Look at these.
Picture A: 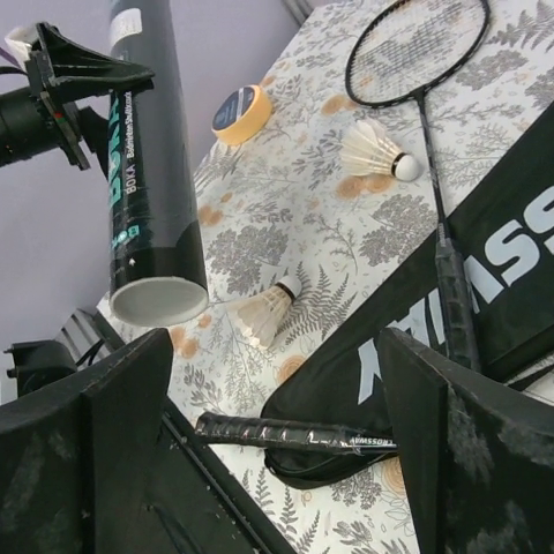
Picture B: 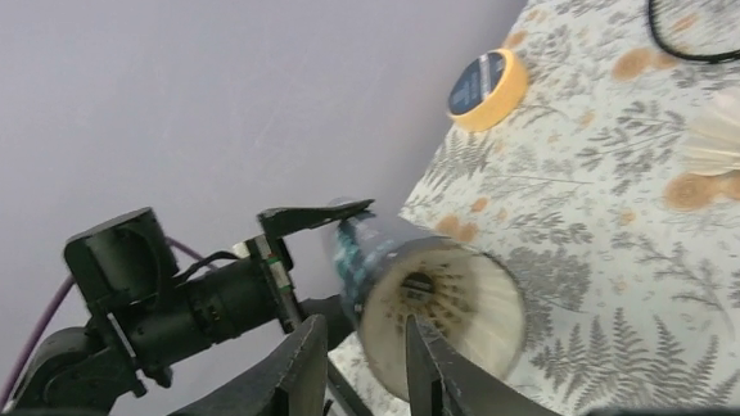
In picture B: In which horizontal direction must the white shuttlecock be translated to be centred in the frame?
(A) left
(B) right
A
